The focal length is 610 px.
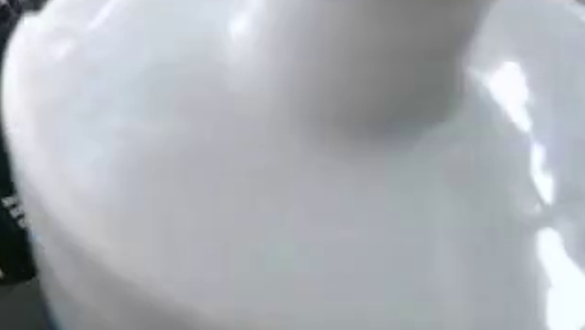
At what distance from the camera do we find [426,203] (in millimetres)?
66

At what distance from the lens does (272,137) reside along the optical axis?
66 millimetres

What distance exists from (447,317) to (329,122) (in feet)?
0.073

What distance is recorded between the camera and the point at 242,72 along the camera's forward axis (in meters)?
0.067

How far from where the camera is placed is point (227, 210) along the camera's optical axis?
63mm

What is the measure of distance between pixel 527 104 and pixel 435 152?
0.013 m

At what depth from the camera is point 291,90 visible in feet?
0.211

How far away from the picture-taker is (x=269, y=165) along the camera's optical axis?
0.065m

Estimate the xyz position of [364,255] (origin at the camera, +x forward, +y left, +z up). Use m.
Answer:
(0.063, -0.007, -0.009)

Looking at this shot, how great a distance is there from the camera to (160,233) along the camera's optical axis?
0.201 feet

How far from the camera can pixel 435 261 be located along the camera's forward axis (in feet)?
0.211

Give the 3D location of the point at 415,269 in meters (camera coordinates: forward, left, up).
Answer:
(0.064, -0.012, -0.010)

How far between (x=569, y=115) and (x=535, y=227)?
1.5 centimetres

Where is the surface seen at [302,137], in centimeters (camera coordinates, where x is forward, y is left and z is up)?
(6.6, -0.1, 0.3)

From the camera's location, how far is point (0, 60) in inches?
8.58

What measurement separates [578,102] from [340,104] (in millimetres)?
29

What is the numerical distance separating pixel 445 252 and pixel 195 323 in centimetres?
2.6
